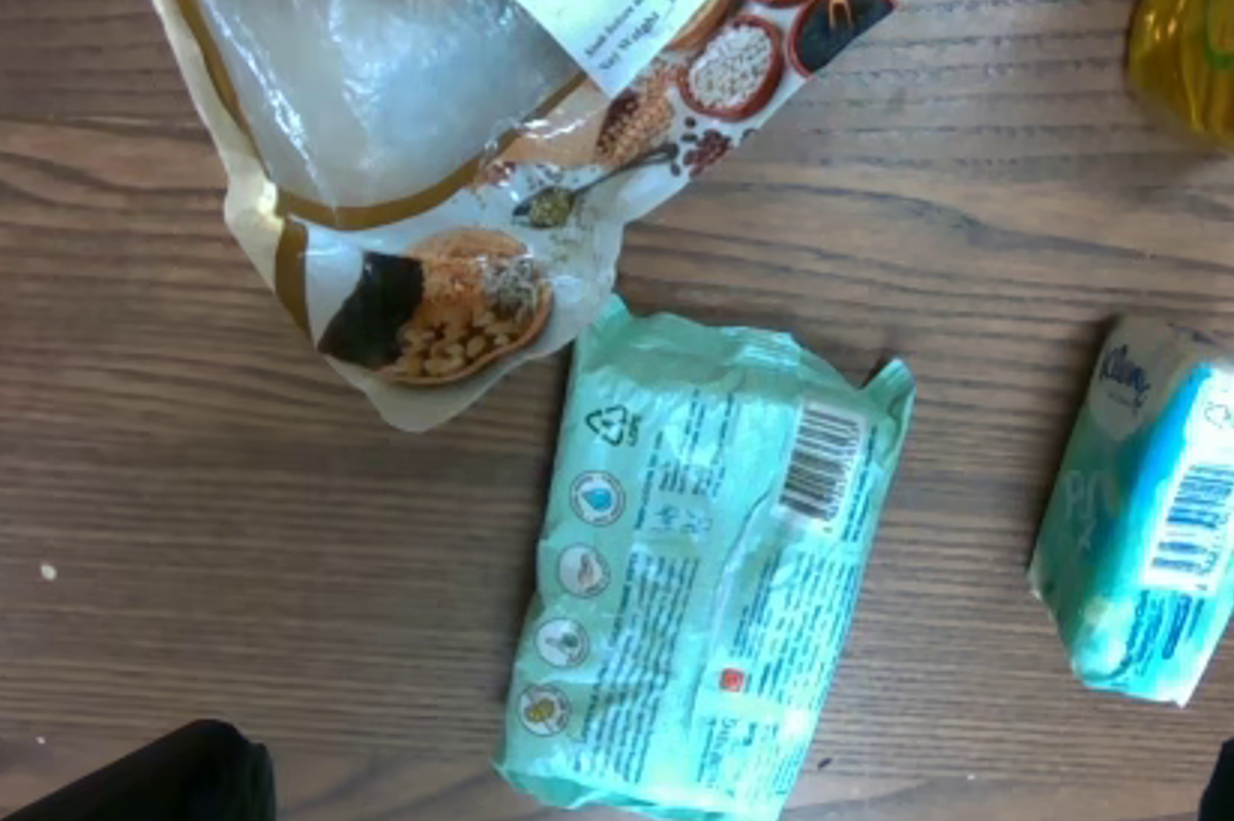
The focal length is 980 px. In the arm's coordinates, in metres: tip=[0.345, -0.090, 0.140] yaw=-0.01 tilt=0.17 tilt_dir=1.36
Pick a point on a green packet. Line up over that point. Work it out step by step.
Green packet: pixel (729, 450)
Spot straight below the gripper: (706, 427)
Gap right in the image ≈ 0.005 m
Gap up in the image ≈ -0.005 m
Image right, in the arm's axes = (cos(yaw), sin(yaw)) = (cos(-0.01), sin(-0.01)) = (1.000, -0.010)
Image up, in the arm's axes = (-sin(yaw), cos(yaw)) = (0.010, 1.000)
Move = gap right × image right + gap up × image up = 0.005 × (1.000, -0.010) + (-0.005) × (0.010, 1.000) = (0.005, -0.005) m
Target = tip + move = (0.345, -0.090) + (0.005, -0.005) = (0.350, -0.095) m
Distance to move = √(0.005² + (-0.005)²) = 0.007 m
Lined up already (within 0.02 m)? 0.007 < 0.02, so yes
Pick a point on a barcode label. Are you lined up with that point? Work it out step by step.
Barcode label: pixel (828, 447)
Spot straight below the gripper: (706, 427)
Gap right in the image ≈ 0.027 m
Gap up in the image ≈ -0.005 m
Image right, in the arm's axes = (cos(yaw), sin(yaw)) = (cos(-0.01), sin(-0.01)) = (1.000, -0.010)
Image up, in the arm's axes = (-sin(yaw), cos(yaw)) = (0.010, 1.000)
Move = gap right × image right + gap up × image up = 0.027 × (1.000, -0.010) + (-0.005) × (0.010, 1.000) = (0.027, -0.005) m
Target = tip + move = (0.345, -0.090) + (0.027, -0.005) = (0.372, -0.095) m
Distance to move = √(0.027² + (-0.005)²) = 0.027 m
Lined up (within 0.02 m)? 0.027 ≥ 0.02, so no
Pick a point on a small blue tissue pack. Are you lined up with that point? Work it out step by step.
Small blue tissue pack: pixel (1193, 417)
Spot straight below the gripper: (706, 427)
Gap right in the image ≈ 0.094 m
Gap up in the image ≈ 0.010 m
Image right, in the arm's axes = (cos(yaw), sin(yaw)) = (cos(-0.01), sin(-0.01)) = (1.000, -0.010)
Image up, in the arm's axes = (-sin(yaw), cos(yaw)) = (0.010, 1.000)
Move = gap right × image right + gap up × image up = 0.094 × (1.000, -0.010) + 0.010 × (0.010, 1.000) = (0.094, 0.009) m
Target = tip + move = (0.345, -0.090) + (0.094, 0.009) = (0.439, -0.081) m
Distance to move = √(0.094² + 0.009²) = 0.094 m
Lined up (within 0.02 m)? 0.094 ≥ 0.02, so no
